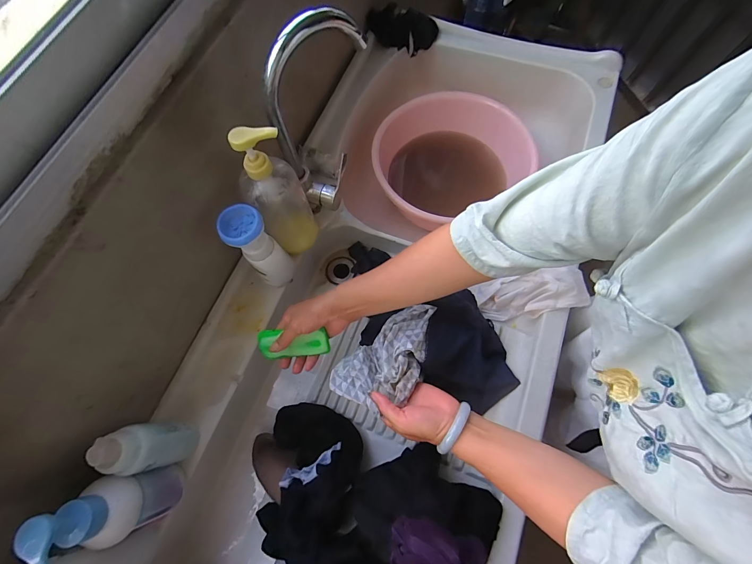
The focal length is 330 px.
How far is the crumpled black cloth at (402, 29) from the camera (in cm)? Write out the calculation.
Opposite edges: (366, 17), (436, 40)
Physical size ≈ 17.3 cm
Size in the image = √((436 - 366)² + (40 - 17)²) = 74 px
Distance from the camera = focal length × physical size / size in the image = 330 × 17.3 / 74 = 77.1 cm
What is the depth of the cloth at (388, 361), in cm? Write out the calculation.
Opposite edges: (336, 394), (435, 307)
Physical size ≈ 19.0 cm
Size in the image = √((435 - 336)² + (394 - 307)²) = 132 px
Distance from the camera = focal length × physical size / size in the image = 330 × 19.0 / 132 = 47.5 cm
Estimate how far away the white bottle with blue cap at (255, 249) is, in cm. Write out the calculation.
Opposite edges: (221, 211), (292, 277)
Physical size ≈ 15.7 cm
Size in the image = √((292 - 221)² + (277 - 211)²) = 97 px
Distance from the camera = focal length × physical size / size in the image = 330 × 15.7 / 97 = 53.4 cm
